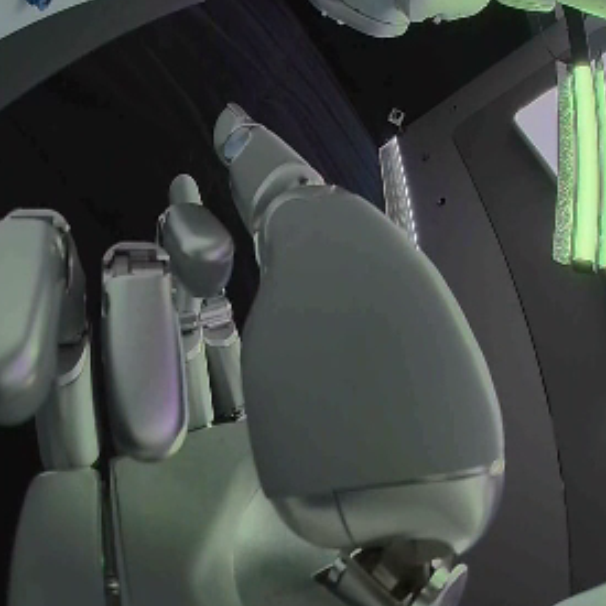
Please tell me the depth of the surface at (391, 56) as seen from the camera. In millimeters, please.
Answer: 2389
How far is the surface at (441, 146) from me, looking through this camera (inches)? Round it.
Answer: 91
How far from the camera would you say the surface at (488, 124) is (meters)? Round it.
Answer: 2.00
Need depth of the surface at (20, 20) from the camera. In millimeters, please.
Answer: 129
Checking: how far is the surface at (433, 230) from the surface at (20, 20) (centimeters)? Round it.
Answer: 227
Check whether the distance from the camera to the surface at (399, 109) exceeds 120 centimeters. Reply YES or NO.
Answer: YES
